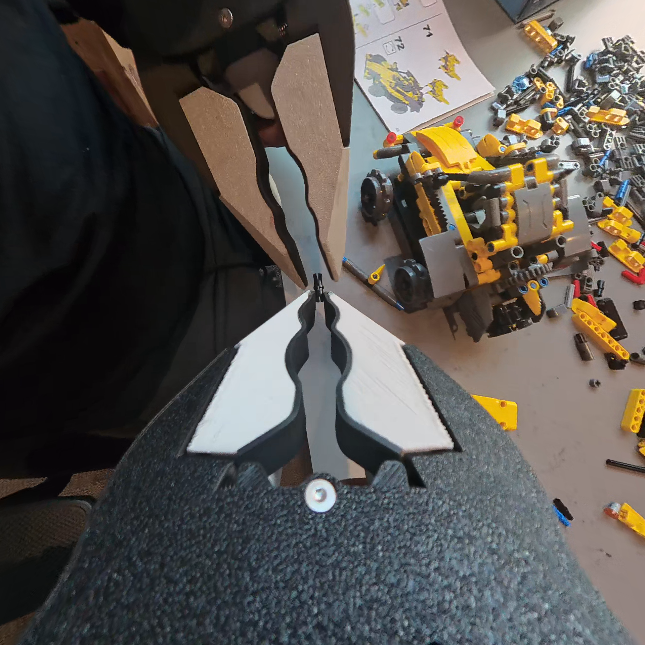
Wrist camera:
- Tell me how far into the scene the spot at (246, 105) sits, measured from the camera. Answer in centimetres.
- That's 12.6 cm.
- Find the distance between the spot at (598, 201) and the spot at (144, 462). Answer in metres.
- roughly 0.395 m
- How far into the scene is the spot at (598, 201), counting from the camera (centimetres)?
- Somewhere near 26.2 cm.
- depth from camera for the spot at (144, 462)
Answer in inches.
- Estimated at 2.4 in.
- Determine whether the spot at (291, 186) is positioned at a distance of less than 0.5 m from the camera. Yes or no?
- Yes.
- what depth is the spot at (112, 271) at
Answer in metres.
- The depth is 0.215 m.
